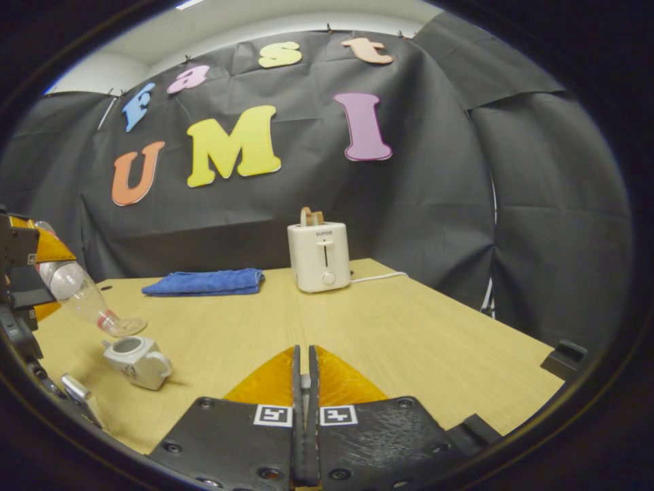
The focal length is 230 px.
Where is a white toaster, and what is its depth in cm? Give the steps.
Pixel: (318, 241)
Edges: (290, 258), (347, 251)
Size in the image = sqrt((347 - 290)^2 + (258 - 251)^2) = 57 px
Actual size: about 13.2 cm
Distance from the camera = focal length * actual size / size in the image = 230 * 13.2 / 57 = 53.3 cm
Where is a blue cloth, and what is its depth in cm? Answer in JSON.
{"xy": [236, 281], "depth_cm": 56.6}
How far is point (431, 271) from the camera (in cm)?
69.7
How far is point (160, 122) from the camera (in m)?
0.679
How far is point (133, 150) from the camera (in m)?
0.711
